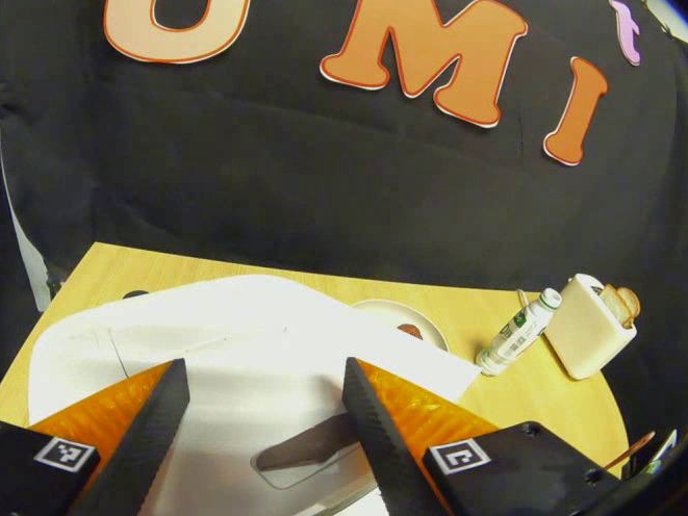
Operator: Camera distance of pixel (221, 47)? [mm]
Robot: 423 mm
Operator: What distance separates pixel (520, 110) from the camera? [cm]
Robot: 55.7 cm
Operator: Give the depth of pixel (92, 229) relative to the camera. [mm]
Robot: 638 mm
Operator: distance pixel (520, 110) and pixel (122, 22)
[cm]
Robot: 80.0 cm
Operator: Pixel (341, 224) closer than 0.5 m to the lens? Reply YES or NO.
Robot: NO
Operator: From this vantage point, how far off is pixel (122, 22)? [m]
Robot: 0.350 m
